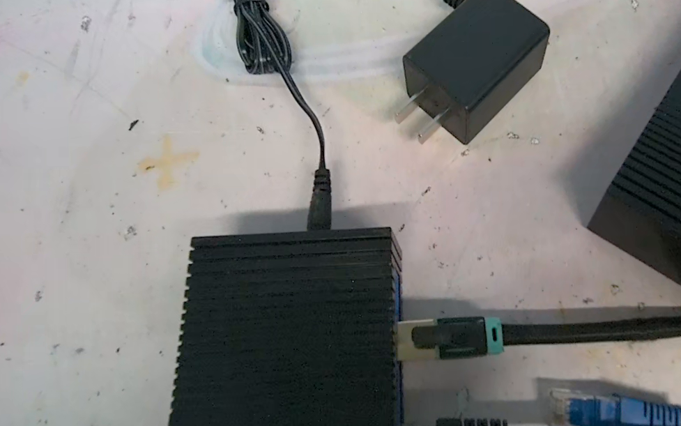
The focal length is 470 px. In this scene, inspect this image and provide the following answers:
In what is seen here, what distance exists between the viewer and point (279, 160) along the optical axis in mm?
205

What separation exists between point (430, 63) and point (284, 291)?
9.3 centimetres

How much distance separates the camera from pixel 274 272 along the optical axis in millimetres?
157

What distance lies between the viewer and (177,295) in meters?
0.193

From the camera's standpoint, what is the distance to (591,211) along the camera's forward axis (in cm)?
16.6

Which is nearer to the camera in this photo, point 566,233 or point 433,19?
point 566,233

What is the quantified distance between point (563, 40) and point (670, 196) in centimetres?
9.5

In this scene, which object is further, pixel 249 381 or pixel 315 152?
pixel 315 152

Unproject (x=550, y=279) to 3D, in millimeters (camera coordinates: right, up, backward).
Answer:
(78, -24, -161)

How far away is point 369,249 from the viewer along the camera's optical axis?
6.01 inches

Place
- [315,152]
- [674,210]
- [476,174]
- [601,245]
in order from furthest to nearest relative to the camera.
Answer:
[315,152]
[476,174]
[601,245]
[674,210]

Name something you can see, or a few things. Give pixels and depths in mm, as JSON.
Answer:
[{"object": "switch", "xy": [284, 381], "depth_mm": 145}]

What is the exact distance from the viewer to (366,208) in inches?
7.41

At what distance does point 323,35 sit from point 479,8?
0.076 m

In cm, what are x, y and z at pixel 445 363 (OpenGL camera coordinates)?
(3.8, -5.0, -16.0)

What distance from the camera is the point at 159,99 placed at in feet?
0.752

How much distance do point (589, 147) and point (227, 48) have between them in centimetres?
16.6

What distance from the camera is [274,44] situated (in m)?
0.210
